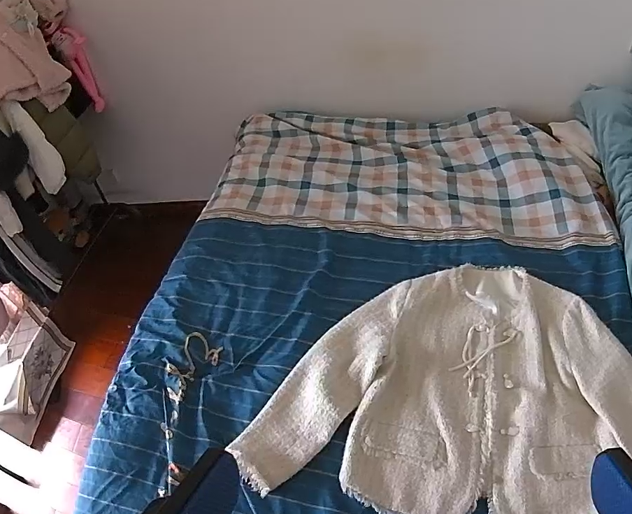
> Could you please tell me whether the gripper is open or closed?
It is open.
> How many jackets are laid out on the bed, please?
Just one.
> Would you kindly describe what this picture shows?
A cream textured jacket lies on a bed with a blue striped and checked cover, with the dark tips of a gripper at the bottom edge and a pile of clothes to the left.
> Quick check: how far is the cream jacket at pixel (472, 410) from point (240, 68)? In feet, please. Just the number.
4.1
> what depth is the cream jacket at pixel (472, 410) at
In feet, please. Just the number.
2.3
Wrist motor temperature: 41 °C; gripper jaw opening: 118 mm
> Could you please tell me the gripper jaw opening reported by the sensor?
The reported gripper jaw opening is 118 mm.
